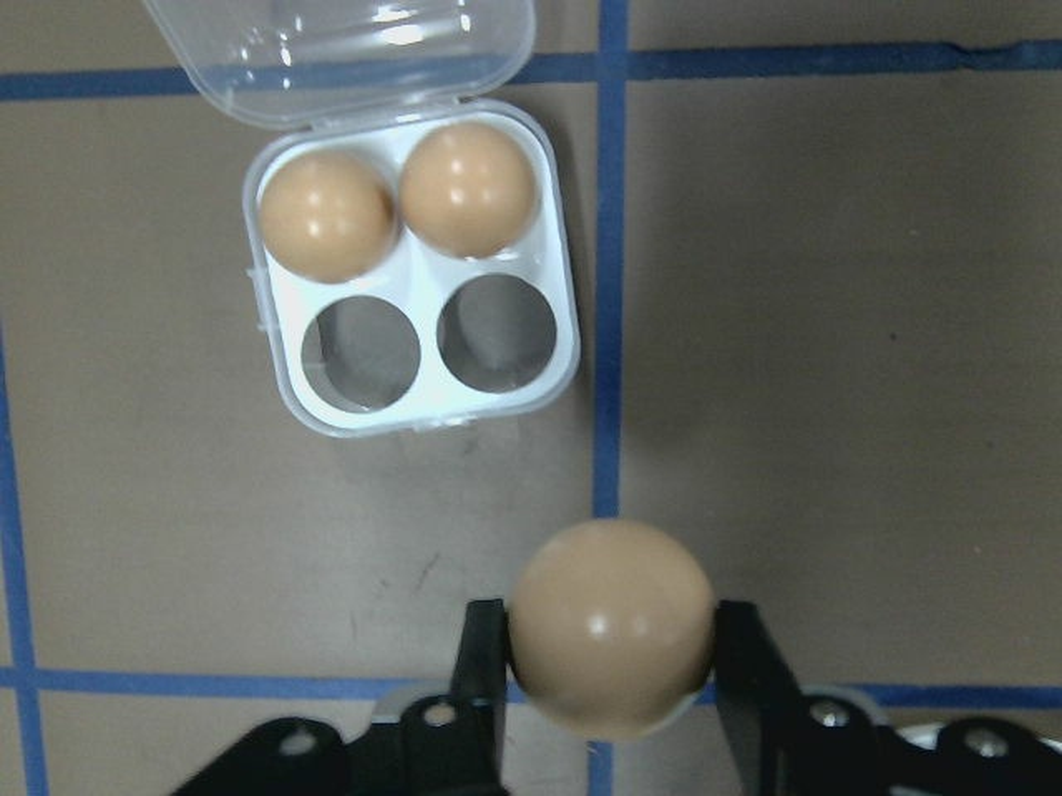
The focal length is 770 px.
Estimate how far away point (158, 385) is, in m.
0.29
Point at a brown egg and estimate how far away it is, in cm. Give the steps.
Position in the image: (613, 624)
Opposite edges: (599, 738), (619, 520)
Apparent size = sqrt((619 - 599)^2 + (738 - 520)^2) = 219 px
Physical size: about 3.9 cm
Depth = focal length * physical size / apparent size = 770 * 3.9 / 219 = 13.7 cm
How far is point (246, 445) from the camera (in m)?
0.29
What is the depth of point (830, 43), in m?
0.26
